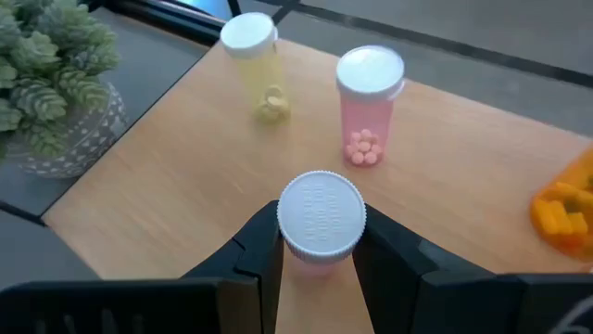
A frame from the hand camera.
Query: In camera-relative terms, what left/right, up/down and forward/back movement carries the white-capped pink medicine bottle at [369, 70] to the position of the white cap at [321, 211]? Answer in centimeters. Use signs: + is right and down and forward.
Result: [-2, +5, -3]
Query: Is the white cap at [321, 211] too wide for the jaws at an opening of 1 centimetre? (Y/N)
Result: Y
